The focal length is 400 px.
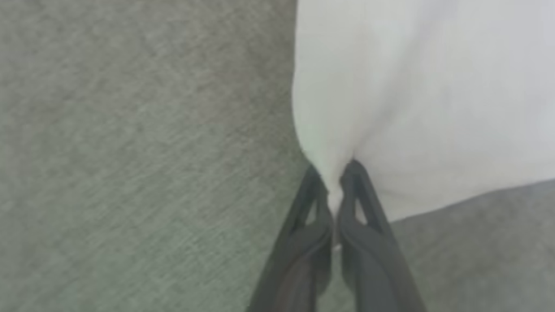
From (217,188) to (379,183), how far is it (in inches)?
1.71

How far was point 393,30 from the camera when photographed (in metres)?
0.098

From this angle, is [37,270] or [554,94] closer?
[554,94]

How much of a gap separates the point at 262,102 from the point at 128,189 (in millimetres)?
43

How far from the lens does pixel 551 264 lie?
99 millimetres

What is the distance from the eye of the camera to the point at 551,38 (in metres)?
0.093

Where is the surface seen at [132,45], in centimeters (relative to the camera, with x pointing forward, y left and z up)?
(11.2, 3.8, 3.0)

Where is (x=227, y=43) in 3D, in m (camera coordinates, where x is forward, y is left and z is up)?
(0.108, 0.013, 0.030)

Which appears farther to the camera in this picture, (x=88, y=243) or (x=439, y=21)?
(x=88, y=243)

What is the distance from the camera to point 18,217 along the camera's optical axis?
0.394 feet

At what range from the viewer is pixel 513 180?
99mm

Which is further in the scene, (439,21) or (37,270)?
(37,270)

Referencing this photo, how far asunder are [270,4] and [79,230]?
80 millimetres

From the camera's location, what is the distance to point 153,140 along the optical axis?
113 mm

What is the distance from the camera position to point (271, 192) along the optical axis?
0.108 metres

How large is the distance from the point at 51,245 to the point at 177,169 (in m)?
0.041

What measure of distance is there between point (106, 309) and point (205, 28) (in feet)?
0.267

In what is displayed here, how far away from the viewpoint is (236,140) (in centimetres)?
10.9

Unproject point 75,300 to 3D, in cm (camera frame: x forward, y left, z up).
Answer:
(11.9, 5.5, -4.0)

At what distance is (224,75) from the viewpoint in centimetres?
10.9

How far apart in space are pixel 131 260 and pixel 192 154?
3.4 centimetres
